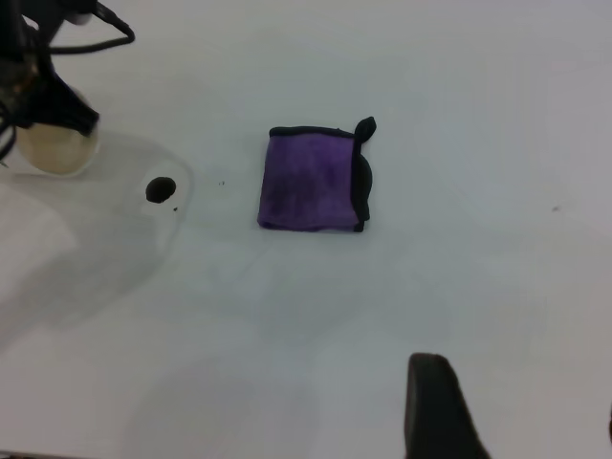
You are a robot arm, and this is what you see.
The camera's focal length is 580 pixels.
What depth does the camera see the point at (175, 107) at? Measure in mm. I'd estimate 671 mm.
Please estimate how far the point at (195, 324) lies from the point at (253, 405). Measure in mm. 93 mm
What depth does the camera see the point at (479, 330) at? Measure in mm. The depth is 502 mm.
